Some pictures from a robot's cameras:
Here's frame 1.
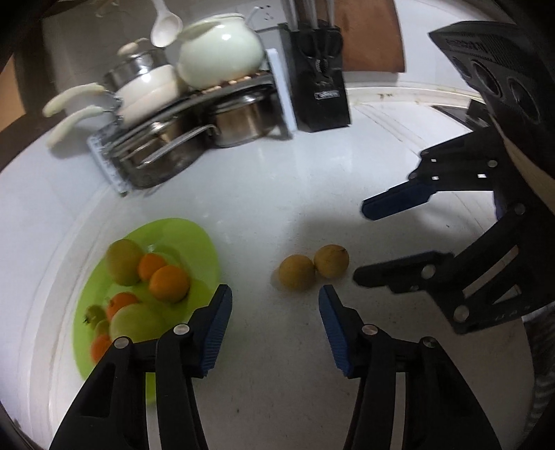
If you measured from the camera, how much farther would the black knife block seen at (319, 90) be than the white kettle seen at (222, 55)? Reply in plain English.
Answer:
I'd say 0.073 m.
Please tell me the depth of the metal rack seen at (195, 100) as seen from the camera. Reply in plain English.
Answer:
0.280 m.
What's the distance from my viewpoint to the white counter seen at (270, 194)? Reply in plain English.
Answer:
That's 0.253 m.
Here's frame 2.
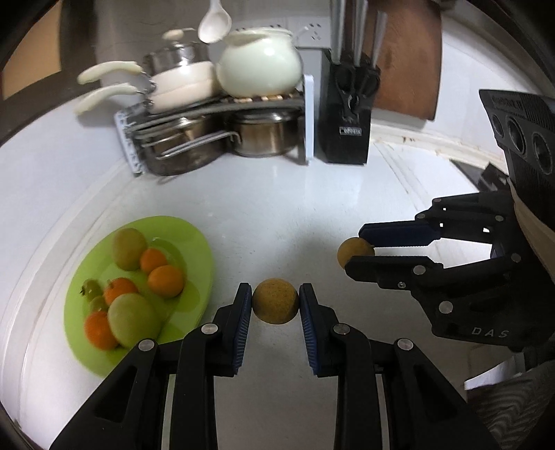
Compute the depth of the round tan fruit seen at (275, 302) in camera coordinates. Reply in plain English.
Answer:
That's 0.108 m.
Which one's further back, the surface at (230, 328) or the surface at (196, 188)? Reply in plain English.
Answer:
The surface at (196, 188) is deeper.
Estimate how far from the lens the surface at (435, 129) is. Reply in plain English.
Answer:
Somewhere near 0.433 m.
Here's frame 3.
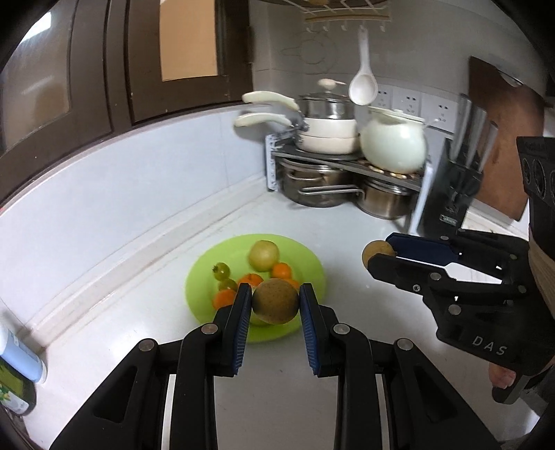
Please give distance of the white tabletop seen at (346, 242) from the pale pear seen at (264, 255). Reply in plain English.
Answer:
Around 0.181 m.
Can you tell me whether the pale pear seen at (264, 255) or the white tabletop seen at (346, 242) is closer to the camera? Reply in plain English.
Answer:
The pale pear is in front.
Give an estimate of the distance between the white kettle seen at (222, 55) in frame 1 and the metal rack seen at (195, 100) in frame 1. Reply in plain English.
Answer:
Estimated: 0.089 m.
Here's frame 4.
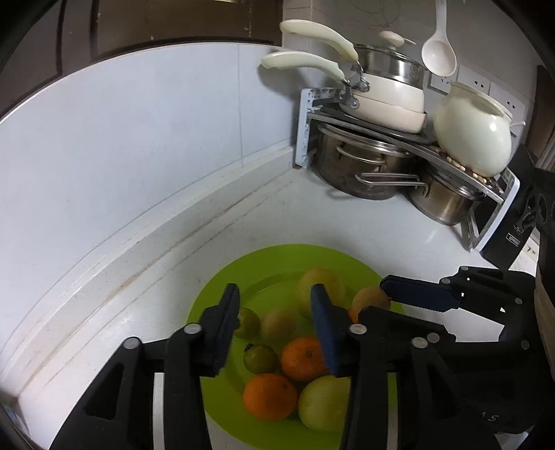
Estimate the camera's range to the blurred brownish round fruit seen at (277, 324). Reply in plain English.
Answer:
I'd estimate 0.175 m.
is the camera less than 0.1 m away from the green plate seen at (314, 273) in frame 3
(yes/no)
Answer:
No.
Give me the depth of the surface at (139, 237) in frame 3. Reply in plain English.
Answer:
The depth is 0.353 m.
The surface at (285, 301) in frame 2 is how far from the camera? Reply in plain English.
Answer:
The depth is 0.109 m.
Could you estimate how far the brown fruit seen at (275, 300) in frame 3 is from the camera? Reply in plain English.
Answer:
Its depth is about 0.109 m.
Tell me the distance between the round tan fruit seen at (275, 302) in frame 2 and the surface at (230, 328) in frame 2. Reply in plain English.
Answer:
Around 0.033 m.
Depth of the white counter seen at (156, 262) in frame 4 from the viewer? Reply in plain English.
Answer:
Looks like 0.245 m.
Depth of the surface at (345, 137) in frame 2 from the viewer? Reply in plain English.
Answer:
Estimated at 0.346 m.
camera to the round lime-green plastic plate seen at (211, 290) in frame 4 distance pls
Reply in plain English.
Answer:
Looks like 0.203 m.
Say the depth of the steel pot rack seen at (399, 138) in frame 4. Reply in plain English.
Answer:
It's about 0.262 m away.
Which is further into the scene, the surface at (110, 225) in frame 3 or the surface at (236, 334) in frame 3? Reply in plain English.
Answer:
That would be the surface at (110, 225) in frame 3.
